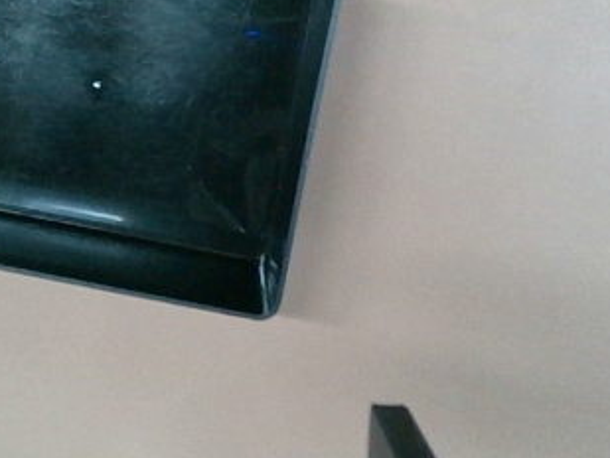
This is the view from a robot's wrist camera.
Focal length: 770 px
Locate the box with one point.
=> column 89, row 103
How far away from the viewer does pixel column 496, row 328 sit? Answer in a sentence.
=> I'd say 61.9 centimeters.
